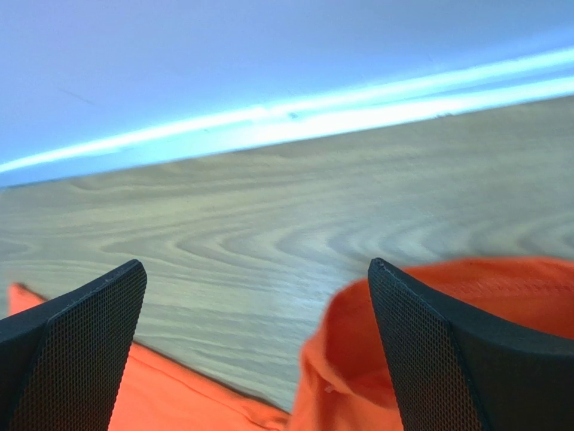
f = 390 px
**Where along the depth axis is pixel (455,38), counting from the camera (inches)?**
Roughly 6.8 inches.

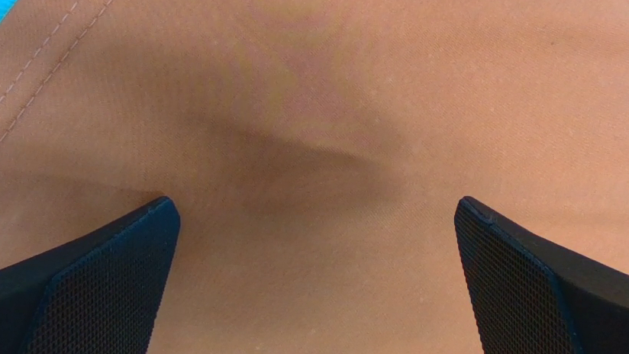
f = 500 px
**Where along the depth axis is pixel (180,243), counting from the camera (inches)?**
Roughly 6.3 inches.

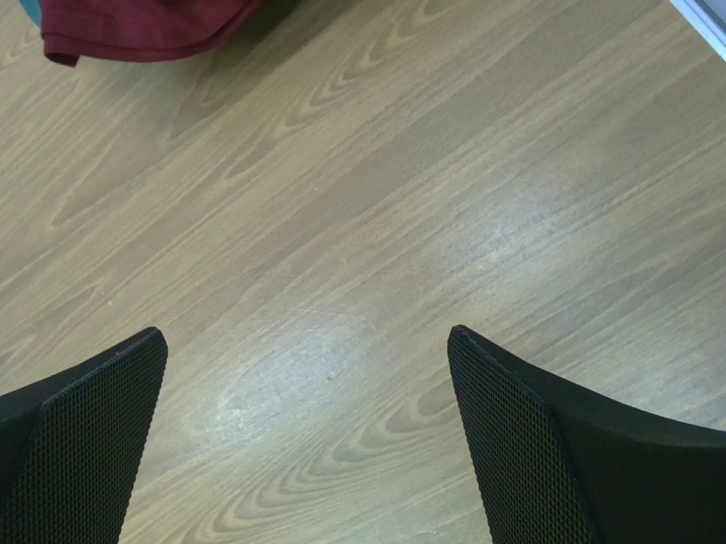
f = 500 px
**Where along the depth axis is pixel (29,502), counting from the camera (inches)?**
Roughly 3.1 inches.

